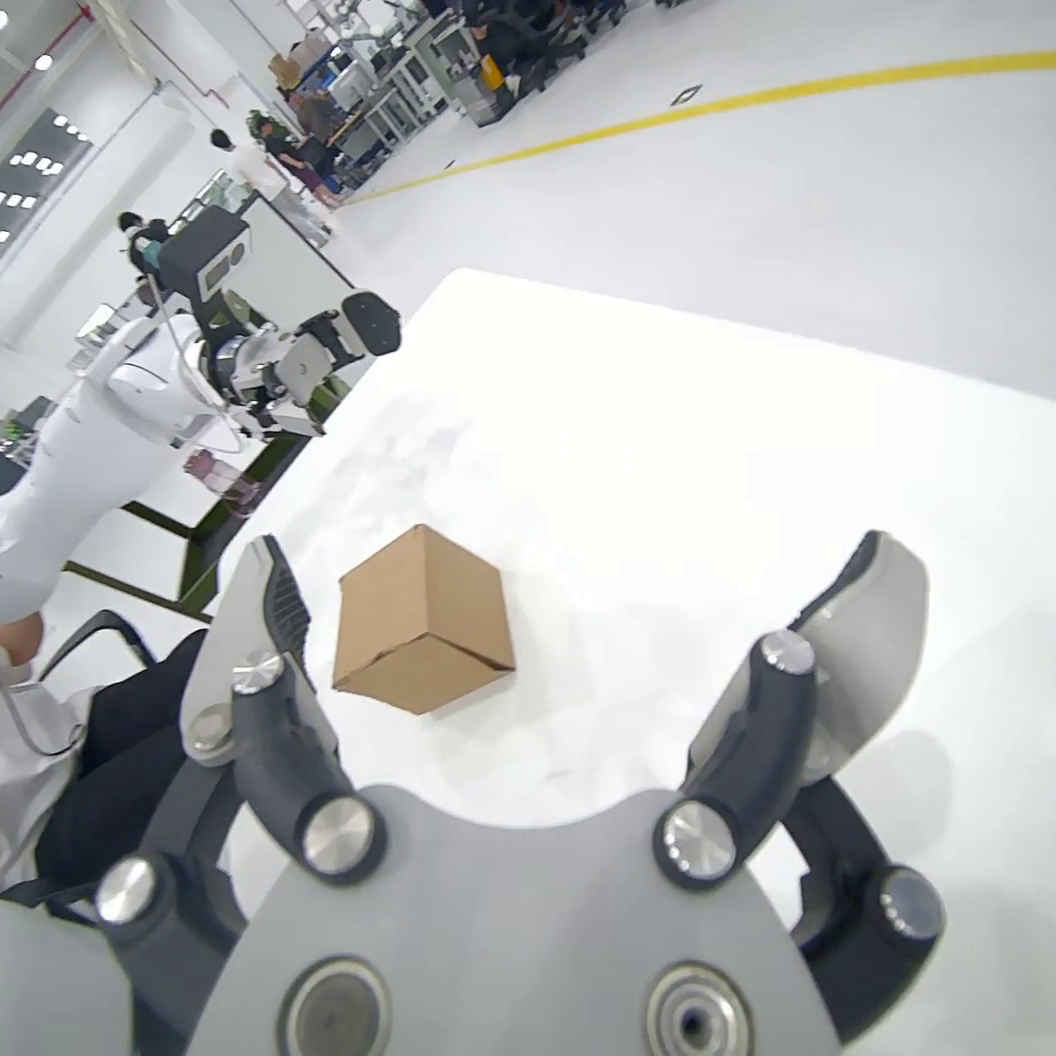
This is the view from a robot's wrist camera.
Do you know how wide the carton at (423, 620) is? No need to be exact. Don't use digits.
eleven centimetres
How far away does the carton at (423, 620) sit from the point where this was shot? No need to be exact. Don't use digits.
twenty-seven centimetres
